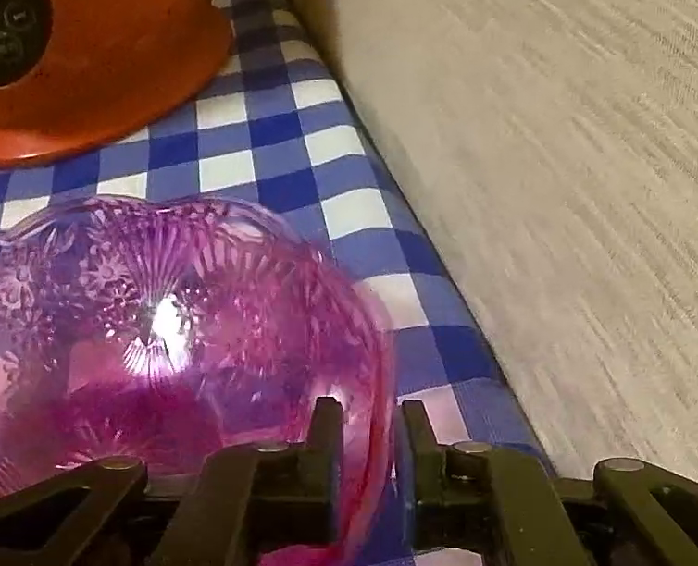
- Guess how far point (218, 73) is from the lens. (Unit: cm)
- ~39.8 cm.
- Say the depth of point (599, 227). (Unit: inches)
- ~5.9 in.
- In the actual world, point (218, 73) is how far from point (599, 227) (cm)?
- ~30.4 cm.
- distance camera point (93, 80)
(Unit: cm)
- ~33.3 cm.
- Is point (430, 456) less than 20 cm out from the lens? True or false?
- True.
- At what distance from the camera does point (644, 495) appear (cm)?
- ~7.8 cm.
